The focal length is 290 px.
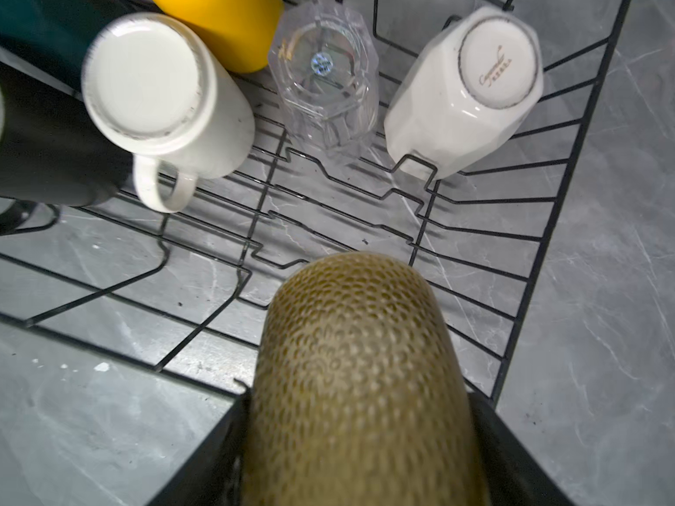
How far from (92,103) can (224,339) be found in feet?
0.679

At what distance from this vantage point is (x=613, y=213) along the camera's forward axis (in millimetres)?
284

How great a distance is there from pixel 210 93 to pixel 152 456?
0.325 meters

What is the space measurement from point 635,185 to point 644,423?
237 mm

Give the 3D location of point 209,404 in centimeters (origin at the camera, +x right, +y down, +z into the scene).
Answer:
(-12.5, 14.1, 30.6)

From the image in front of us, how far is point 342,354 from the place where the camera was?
7.4 cm

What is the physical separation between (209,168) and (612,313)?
40.9cm

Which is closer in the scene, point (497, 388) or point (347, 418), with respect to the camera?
point (347, 418)

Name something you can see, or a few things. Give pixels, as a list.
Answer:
- dimpled amber glass (354, 374)
- wire dish rack (564, 181)

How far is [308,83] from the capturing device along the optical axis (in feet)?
0.578

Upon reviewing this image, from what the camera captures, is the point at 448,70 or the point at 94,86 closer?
the point at 448,70

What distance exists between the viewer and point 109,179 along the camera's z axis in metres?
0.255

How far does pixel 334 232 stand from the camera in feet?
0.960

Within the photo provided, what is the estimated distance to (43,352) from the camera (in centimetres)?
30.7

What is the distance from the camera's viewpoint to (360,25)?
0.170 metres

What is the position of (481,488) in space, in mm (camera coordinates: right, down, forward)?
(36, 55, 73)

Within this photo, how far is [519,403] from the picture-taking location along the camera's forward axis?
0.297m

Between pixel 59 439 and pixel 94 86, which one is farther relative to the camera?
pixel 59 439
